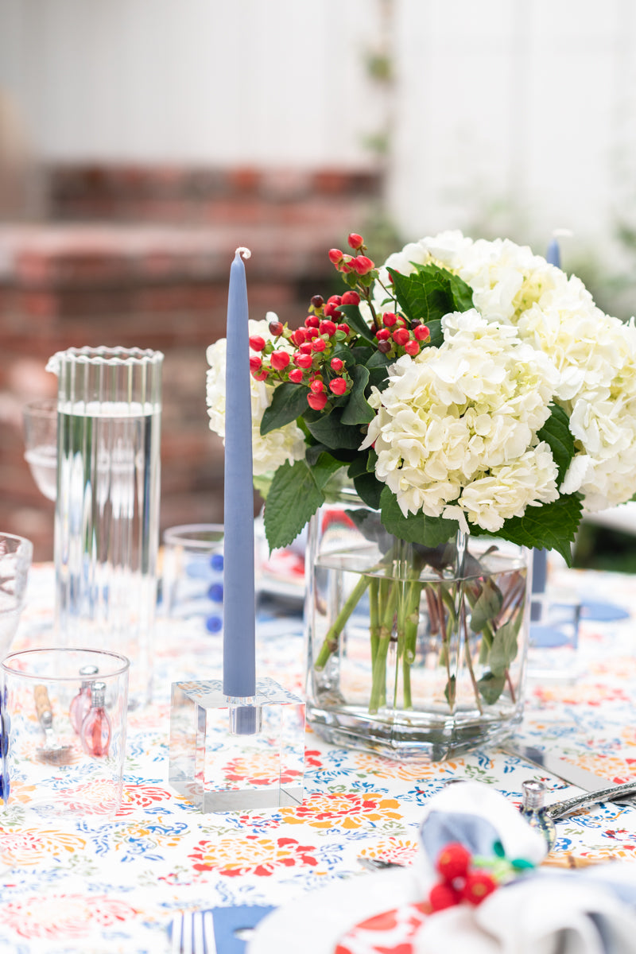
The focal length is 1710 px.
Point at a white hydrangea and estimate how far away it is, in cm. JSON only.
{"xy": [467, 425], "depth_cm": 102.4}
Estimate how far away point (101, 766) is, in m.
1.003
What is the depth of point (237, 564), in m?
1.011
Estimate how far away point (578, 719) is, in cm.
123.7
